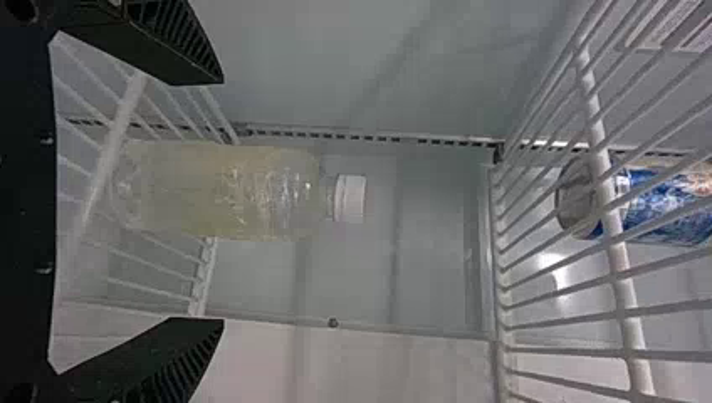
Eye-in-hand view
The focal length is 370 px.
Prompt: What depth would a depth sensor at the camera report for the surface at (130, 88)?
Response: 22.3cm

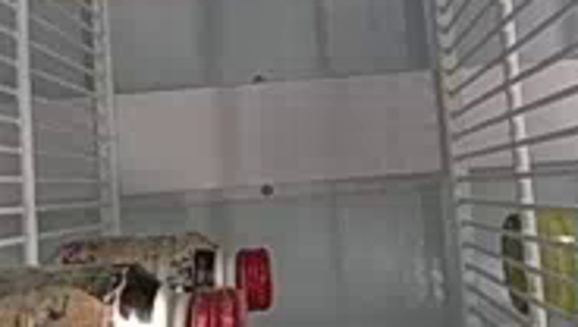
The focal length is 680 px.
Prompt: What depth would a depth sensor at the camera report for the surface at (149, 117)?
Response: 56.5cm

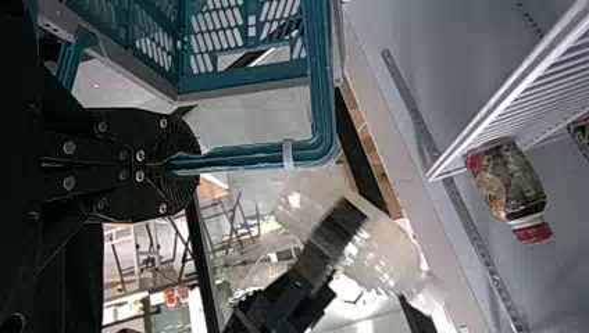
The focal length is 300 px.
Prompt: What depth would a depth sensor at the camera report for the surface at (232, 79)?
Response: 37.2cm

